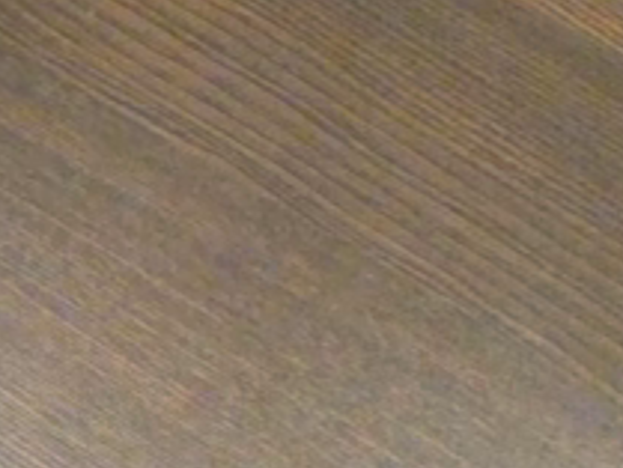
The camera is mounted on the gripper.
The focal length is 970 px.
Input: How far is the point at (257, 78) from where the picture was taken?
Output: about 34 centimetres
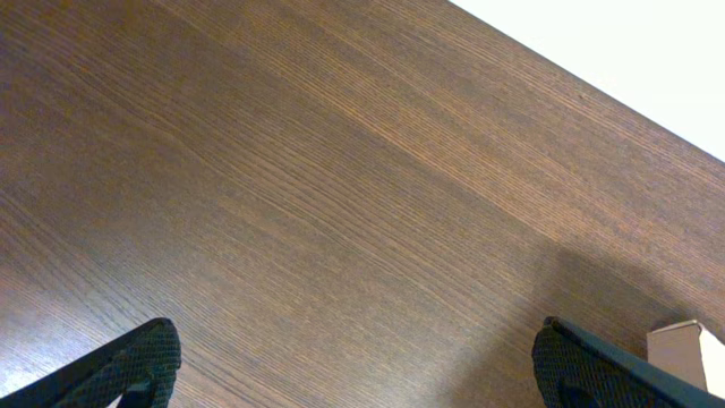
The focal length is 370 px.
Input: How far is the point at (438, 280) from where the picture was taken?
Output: about 34 centimetres
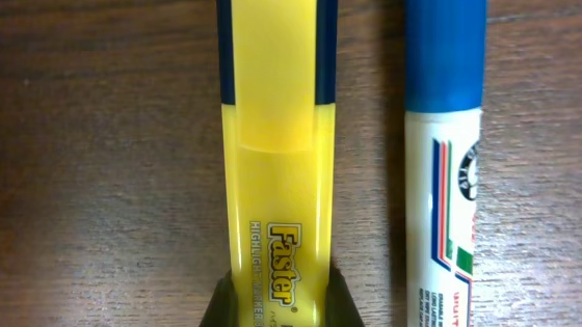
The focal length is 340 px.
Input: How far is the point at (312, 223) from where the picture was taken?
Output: about 7 centimetres
